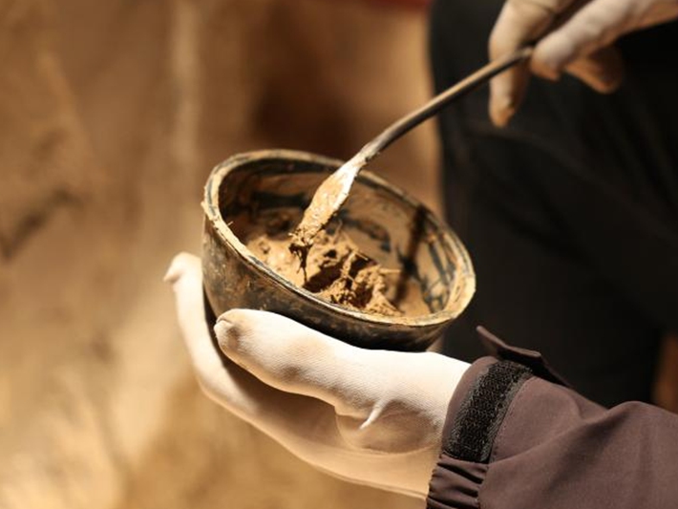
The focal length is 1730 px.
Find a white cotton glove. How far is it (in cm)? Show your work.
Location: (322, 389)
Endpoints: (166, 279), (438, 448)
Apparent size = √((438 - 166)² + (448 - 279)²) = 320 px
True size ≈ 14.6 cm
Distance from the camera = focal length × true size / apparent size = 1730 × 14.6 / 320 = 78.9 cm
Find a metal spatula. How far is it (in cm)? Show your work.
Location: (380, 142)
Endpoints: (291, 234), (529, 46)
Apparent size = √((529 - 291)² + (234 - 46)²) = 303 px
True size ≈ 14.5 cm
Distance from the camera = focal length × true size / apparent size = 1730 × 14.5 / 303 = 82.8 cm
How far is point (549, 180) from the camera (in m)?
1.028
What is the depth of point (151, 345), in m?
1.260
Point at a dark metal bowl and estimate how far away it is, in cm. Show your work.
Location: (363, 223)
Endpoints: (202, 205), (471, 295)
Apparent size = √((471 - 202)² + (295 - 205)²) = 284 px
True size ≈ 13.8 cm
Distance from the camera = focal length × true size / apparent size = 1730 × 13.8 / 284 = 84.1 cm
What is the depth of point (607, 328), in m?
1.066
